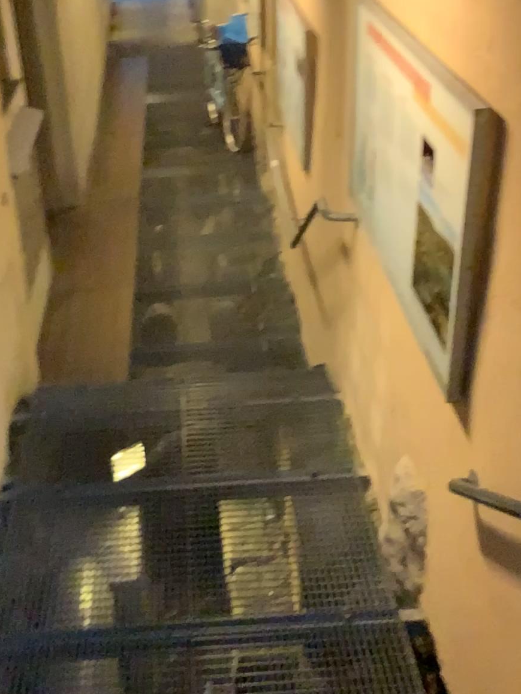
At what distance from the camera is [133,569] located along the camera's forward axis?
13.0ft

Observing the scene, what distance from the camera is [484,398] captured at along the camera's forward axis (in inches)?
109

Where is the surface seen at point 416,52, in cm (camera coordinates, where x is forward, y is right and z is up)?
(331, 53, 100)

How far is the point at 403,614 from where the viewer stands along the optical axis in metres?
3.71

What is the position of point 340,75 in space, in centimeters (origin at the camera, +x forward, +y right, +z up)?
(477, 39, 133)

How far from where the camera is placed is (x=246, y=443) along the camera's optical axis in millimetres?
4715

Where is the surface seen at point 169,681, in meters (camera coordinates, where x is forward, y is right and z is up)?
(3.40, -0.32, -1.20)

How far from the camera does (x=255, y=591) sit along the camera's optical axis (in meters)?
3.82

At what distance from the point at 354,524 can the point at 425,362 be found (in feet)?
3.63

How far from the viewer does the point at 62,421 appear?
16.0ft

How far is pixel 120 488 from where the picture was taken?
441cm

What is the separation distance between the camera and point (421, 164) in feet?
10.6

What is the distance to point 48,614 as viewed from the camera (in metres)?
3.75
